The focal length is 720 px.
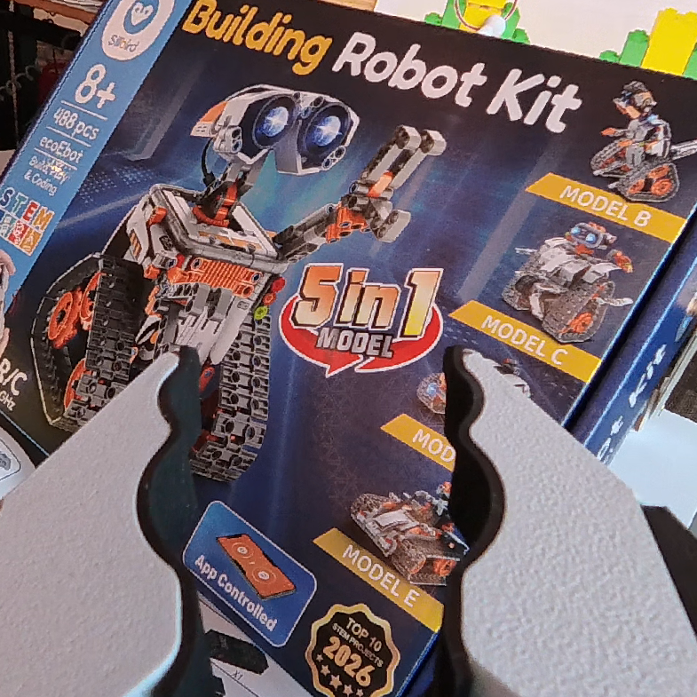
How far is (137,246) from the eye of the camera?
0.309m

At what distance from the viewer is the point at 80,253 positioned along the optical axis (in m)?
0.324

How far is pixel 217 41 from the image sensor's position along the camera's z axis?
33.0 centimetres

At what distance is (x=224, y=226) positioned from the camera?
0.948 ft

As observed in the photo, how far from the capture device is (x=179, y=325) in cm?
28.2

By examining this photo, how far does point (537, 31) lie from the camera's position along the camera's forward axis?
1.133 ft
